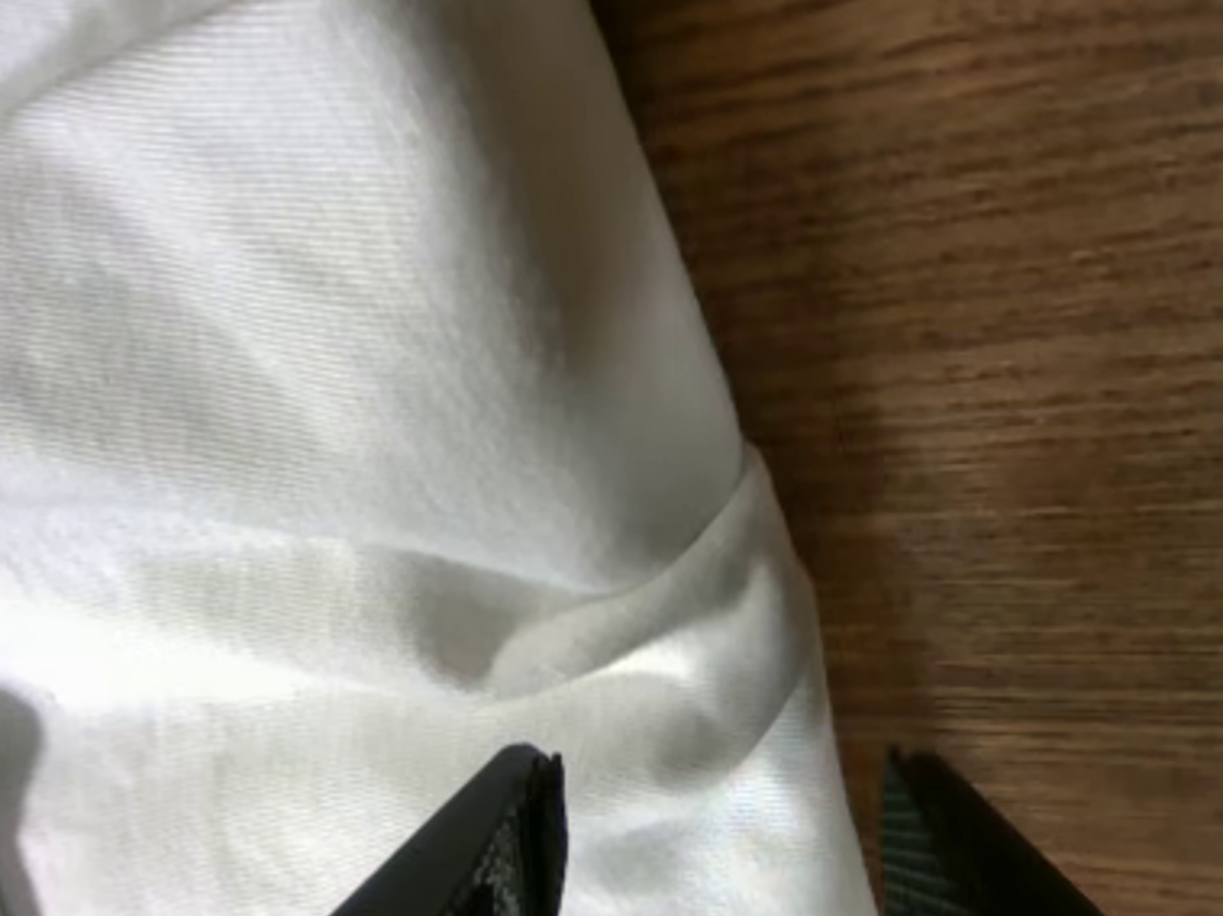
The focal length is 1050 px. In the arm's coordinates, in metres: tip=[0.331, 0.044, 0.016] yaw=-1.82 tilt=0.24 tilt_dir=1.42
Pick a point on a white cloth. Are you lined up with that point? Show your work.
White cloth: pixel (224, 462)
Where the gripper would land: (775, 623)
Gap right in the image ≈ -0.067 m
Gap up in the image ≈ 0.013 m
Image right, in the arm's axes = (cos(yaw), sin(yaw)) = (cos(-1.82), sin(-1.82)) = (-0.247, -0.969)
Image up, in the arm's axes = (-sin(yaw), cos(yaw)) = (0.969, -0.247)
Move = gap right * image right + gap up * image up = -0.067 * (-0.247, -0.969) + 0.013 * (0.969, -0.247) = (0.029, 0.062) m
Target = tip + move = (0.331, 0.044) + (0.029, 0.062) = (0.360, 0.106) m
Distance to move = sqrt(0.029^2 + 0.062^2) = 0.068 m
Lined up (within 0.02 m)? 0.068 >= 0.02, so no
